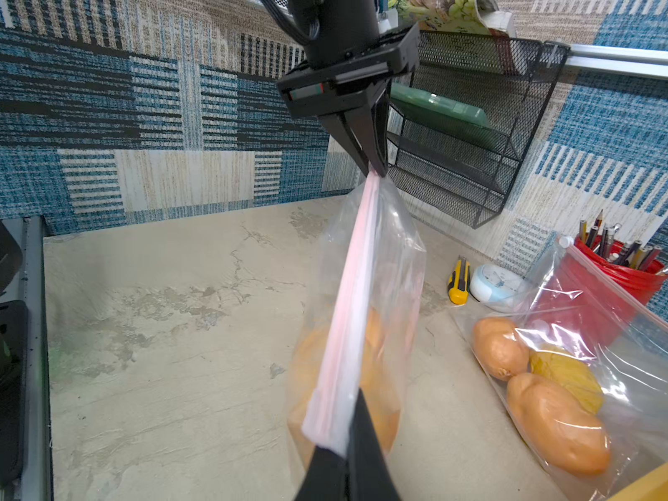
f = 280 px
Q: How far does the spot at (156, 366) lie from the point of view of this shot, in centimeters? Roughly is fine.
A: About 30 centimeters
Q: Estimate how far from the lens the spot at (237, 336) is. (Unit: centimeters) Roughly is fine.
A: About 35 centimeters
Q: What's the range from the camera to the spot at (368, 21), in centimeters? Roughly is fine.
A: About 18 centimeters
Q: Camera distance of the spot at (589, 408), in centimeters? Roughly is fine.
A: About 28 centimeters
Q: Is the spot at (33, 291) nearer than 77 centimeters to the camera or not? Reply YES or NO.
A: YES
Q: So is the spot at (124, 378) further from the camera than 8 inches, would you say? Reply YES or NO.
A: YES
